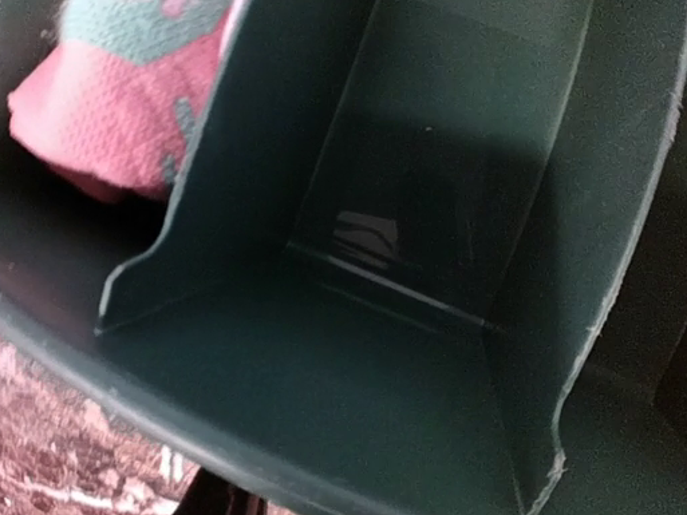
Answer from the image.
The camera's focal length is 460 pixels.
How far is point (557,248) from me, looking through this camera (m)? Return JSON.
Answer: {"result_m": 0.085}
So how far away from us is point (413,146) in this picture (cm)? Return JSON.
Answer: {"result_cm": 12.1}
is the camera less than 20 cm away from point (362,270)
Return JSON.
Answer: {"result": true}
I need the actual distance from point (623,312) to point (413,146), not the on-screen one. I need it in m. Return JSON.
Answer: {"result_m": 0.077}
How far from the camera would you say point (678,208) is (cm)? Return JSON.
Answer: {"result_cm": 10.8}
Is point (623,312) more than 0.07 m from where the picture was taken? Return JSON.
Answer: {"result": true}
